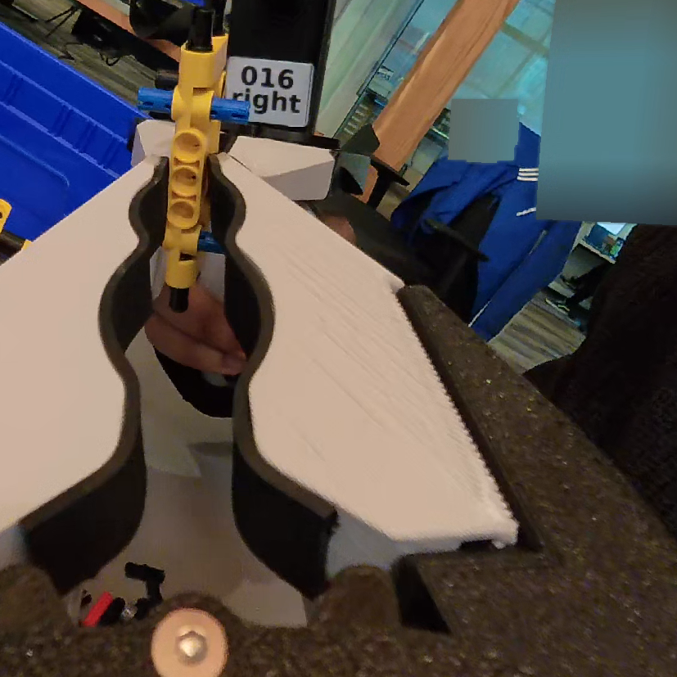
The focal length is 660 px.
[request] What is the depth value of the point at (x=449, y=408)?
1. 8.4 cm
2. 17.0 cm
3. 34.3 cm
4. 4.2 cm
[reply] 1
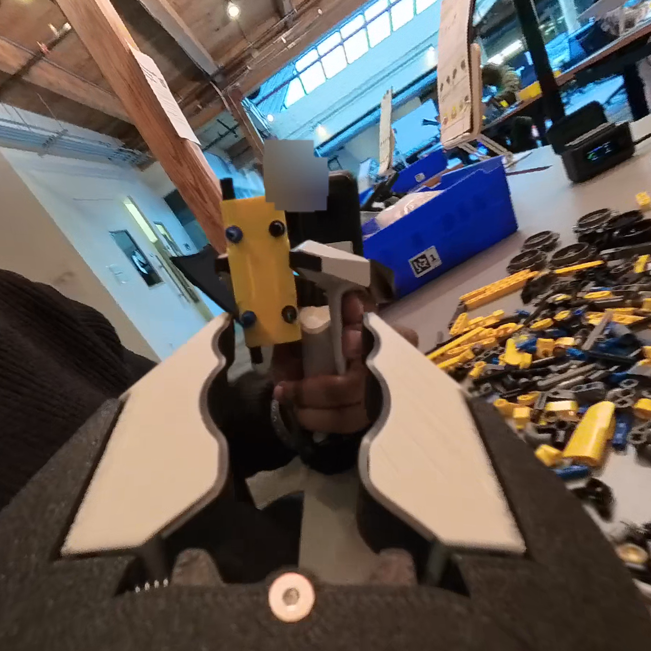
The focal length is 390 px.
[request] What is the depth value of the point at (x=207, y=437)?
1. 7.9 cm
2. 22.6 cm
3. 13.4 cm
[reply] 1
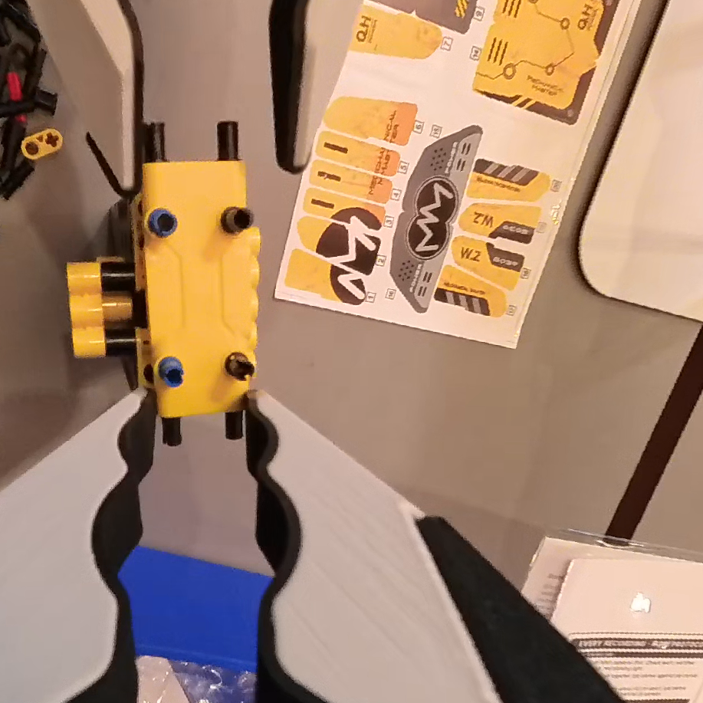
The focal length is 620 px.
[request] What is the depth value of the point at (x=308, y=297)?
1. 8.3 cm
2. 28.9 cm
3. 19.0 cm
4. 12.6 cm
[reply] 2
